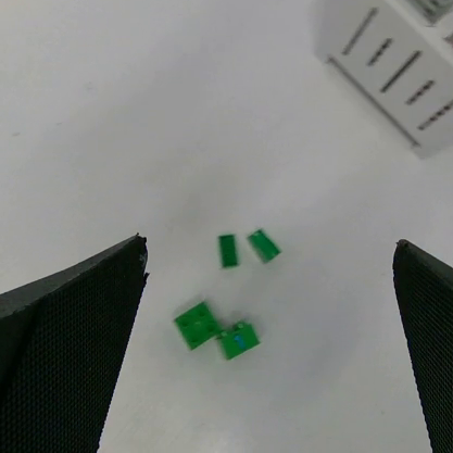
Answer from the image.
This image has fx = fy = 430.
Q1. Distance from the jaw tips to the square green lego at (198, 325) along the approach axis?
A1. It's 7 cm.

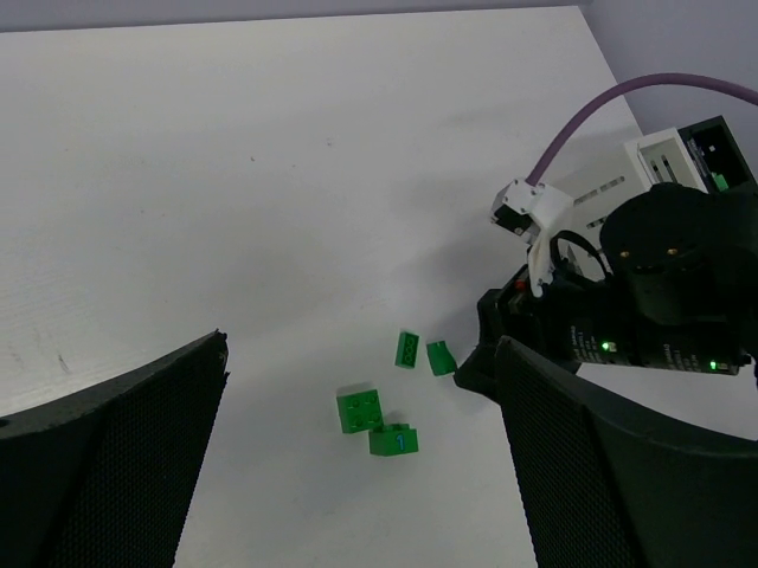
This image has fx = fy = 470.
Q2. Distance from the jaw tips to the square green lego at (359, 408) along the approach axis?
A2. It's 9 cm.

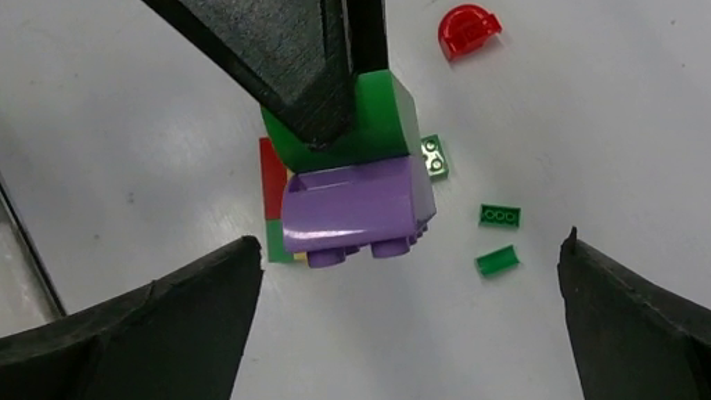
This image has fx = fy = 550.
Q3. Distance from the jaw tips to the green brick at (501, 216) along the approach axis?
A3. It's 17 cm.

